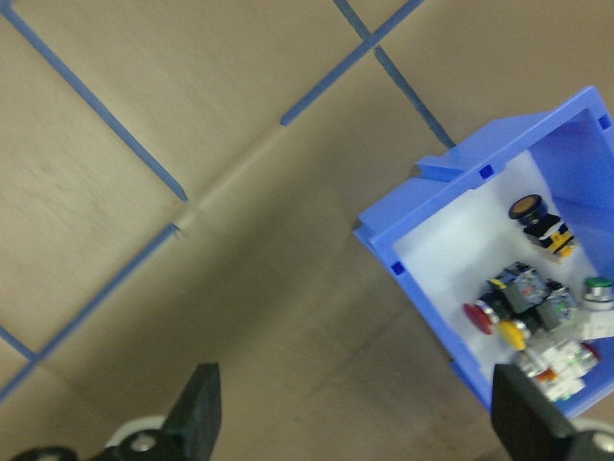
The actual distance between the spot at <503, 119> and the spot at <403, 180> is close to 12cm.
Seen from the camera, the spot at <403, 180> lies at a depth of 46cm.
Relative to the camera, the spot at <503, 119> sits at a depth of 45cm.
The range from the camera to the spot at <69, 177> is 43cm.
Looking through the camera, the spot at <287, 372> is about 49cm away.
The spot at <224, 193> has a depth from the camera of 45cm.
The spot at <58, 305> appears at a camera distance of 46cm.
